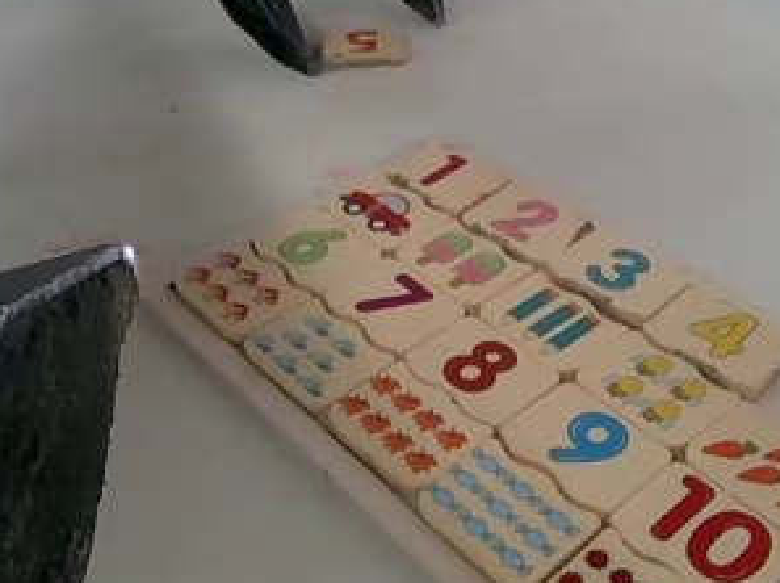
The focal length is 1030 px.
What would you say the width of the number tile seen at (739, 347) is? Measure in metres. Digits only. 0.035
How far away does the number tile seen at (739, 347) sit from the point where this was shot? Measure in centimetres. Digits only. 27.6
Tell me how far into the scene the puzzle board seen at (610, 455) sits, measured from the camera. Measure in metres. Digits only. 0.249
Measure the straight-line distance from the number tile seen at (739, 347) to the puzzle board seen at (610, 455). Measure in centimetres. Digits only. 5.4
